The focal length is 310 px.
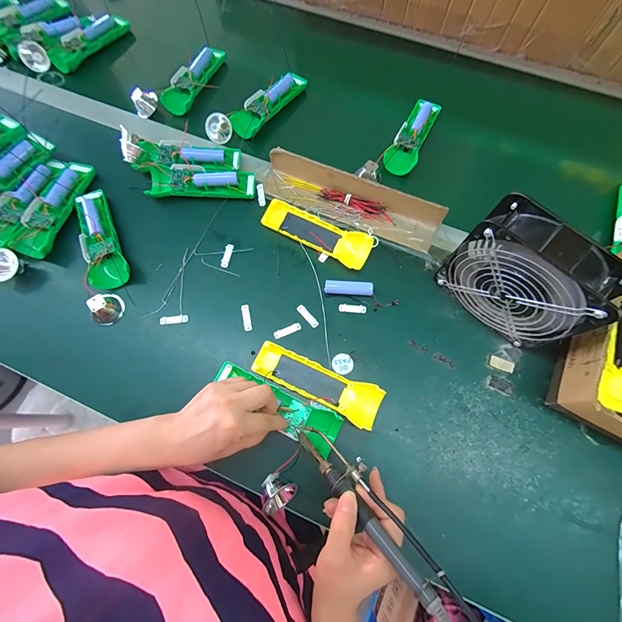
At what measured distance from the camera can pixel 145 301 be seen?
1.449 feet

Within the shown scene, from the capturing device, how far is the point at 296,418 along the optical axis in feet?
1.205

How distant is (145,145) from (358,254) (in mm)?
390

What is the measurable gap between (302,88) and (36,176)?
467 millimetres

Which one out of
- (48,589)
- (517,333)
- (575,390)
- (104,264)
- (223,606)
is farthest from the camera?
(104,264)

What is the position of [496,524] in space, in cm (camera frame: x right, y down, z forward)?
(21.1, 24.4, 35.8)

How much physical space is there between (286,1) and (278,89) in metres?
0.330

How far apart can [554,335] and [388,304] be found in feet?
0.621

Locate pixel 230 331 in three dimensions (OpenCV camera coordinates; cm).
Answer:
(-11.1, 2.9, 43.0)

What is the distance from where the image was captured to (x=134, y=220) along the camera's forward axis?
49.7 cm

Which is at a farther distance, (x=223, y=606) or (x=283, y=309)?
(x=283, y=309)

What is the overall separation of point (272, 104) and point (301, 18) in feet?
1.139

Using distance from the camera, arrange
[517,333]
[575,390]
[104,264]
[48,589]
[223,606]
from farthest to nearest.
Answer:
[104,264] → [517,333] → [575,390] → [223,606] → [48,589]

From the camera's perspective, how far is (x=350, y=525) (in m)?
0.264

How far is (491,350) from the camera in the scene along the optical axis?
41.9 cm

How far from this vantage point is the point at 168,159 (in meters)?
0.493

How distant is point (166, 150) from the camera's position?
19.75 inches

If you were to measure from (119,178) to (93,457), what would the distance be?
0.422 meters

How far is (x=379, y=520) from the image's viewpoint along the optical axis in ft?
0.908

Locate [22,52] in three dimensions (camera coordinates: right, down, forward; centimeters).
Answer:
(-55.0, -49.3, 59.8)

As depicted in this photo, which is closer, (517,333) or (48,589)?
(48,589)

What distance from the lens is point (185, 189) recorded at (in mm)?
482

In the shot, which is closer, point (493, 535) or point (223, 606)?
point (223, 606)
